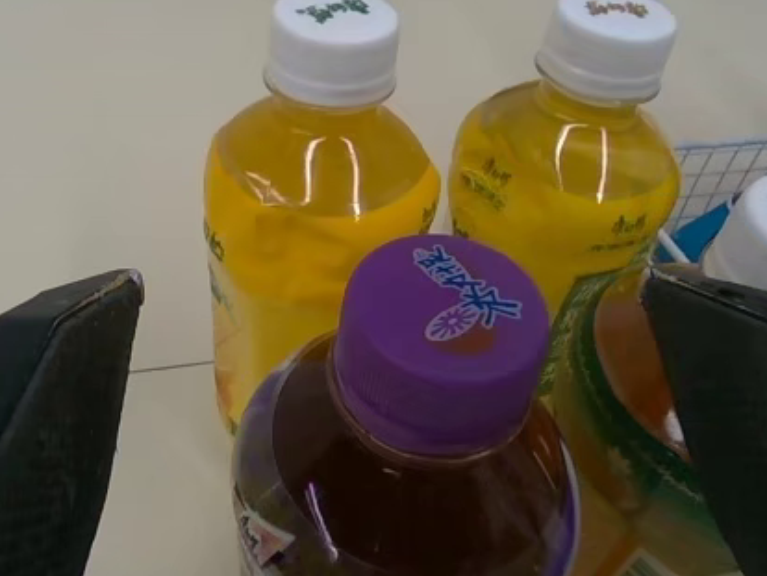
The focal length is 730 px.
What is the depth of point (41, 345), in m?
0.071
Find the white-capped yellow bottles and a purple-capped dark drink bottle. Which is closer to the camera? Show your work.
White-capped yellow bottles: pixel (321, 187), depth: about 17.0 cm
Purple-capped dark drink bottle: pixel (432, 465), depth: about 10.3 cm
Compare the depths: 10.3 < 17.0
Closer to the camera: purple-capped dark drink bottle
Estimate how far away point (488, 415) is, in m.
0.095
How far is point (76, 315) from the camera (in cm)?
8.0
